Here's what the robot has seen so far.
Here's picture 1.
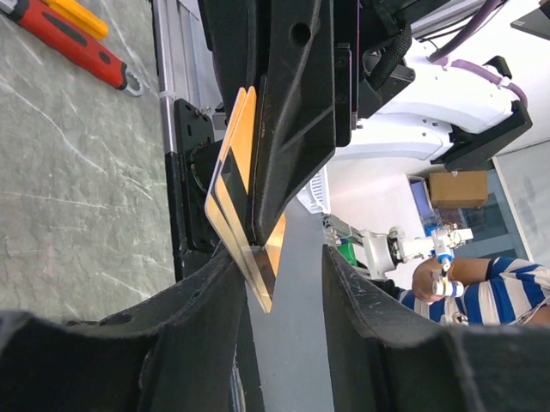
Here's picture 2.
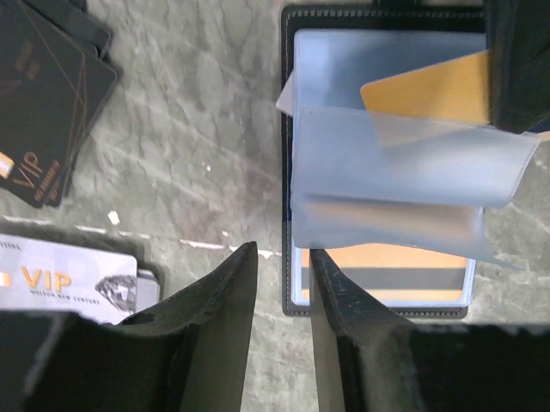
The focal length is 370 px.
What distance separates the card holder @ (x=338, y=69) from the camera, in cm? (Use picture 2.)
16.3
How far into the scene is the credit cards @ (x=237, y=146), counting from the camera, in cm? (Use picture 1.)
13.1
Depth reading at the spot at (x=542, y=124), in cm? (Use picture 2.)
13.3
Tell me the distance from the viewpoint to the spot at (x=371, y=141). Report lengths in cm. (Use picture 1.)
41.3
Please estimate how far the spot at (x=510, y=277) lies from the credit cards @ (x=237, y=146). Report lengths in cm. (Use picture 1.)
123.1
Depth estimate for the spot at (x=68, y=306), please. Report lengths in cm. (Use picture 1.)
28.3
